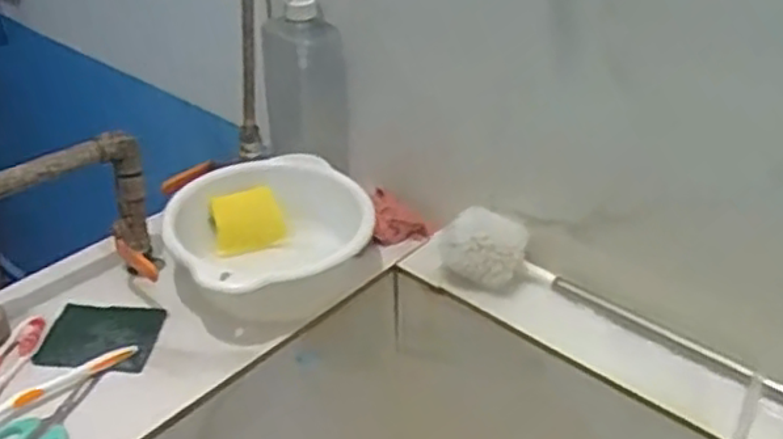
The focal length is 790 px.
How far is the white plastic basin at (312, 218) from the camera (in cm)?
80.5
